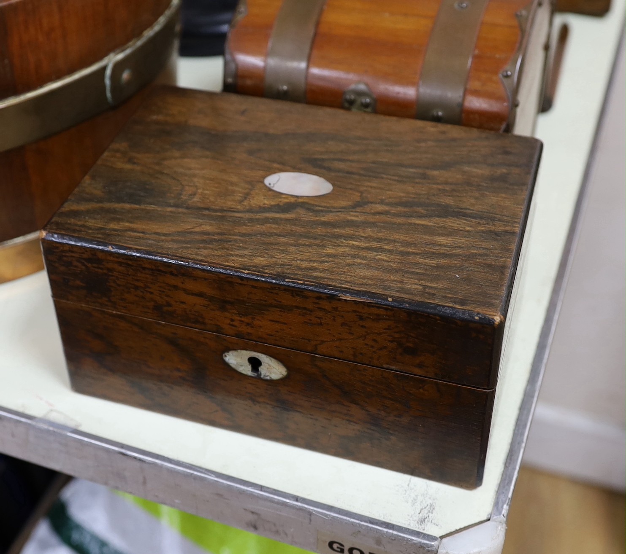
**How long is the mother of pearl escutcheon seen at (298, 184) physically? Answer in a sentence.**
I make the mother of pearl escutcheon seen at (298, 184) about 0.041 metres.

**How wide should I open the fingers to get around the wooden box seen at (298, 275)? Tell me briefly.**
0.269 metres

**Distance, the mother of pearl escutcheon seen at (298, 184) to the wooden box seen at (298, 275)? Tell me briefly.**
~0.087 metres

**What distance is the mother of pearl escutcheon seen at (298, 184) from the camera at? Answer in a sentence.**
It's 0.713 metres away.

